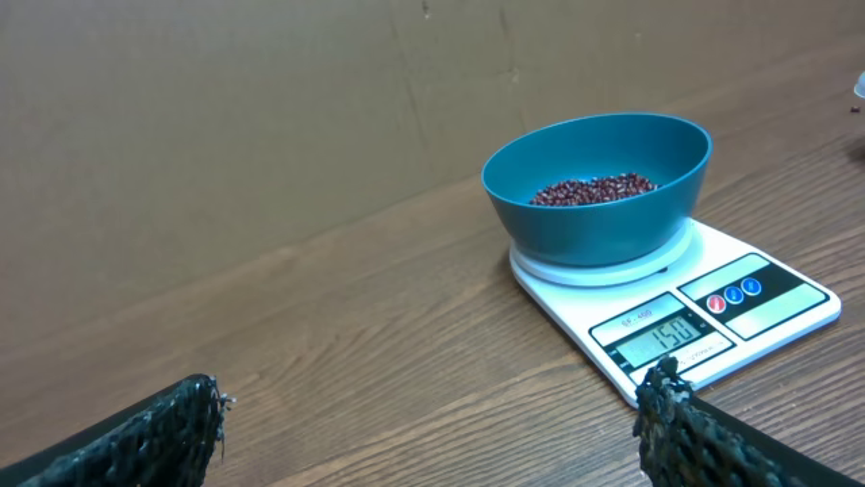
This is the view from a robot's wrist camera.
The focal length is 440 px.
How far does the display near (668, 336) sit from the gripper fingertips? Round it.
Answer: Around 0.24 m to the display near (668, 336).
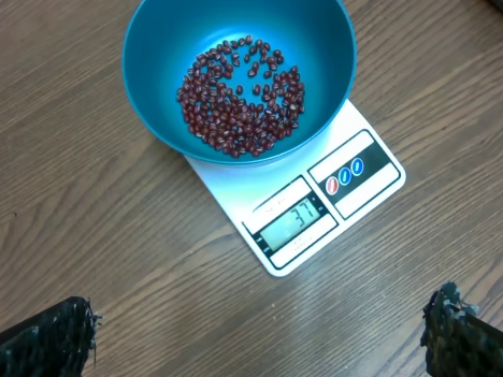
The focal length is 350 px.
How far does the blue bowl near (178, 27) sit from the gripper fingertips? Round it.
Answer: Around 0.27 m to the blue bowl near (178, 27).
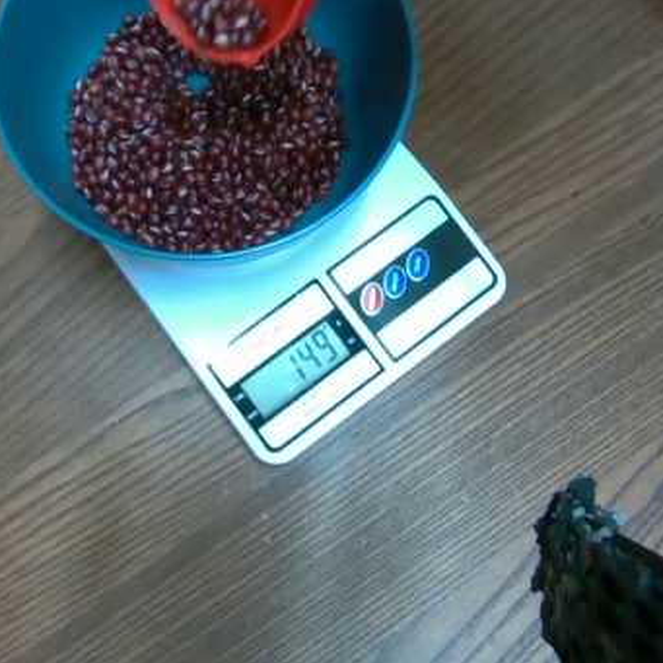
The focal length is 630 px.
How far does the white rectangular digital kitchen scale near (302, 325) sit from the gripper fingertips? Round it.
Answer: Around 0.21 m to the white rectangular digital kitchen scale near (302, 325).
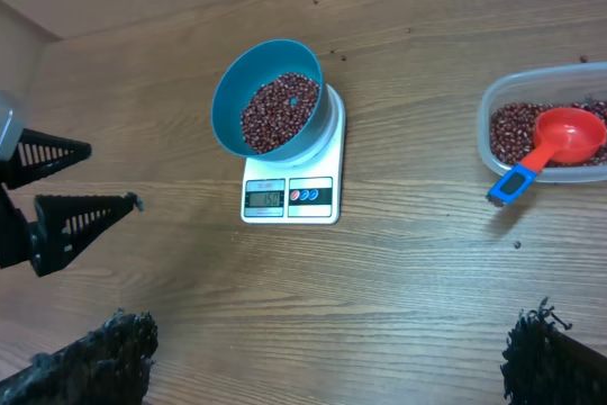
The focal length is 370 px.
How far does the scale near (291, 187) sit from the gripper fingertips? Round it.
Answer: Around 0.43 m to the scale near (291, 187).
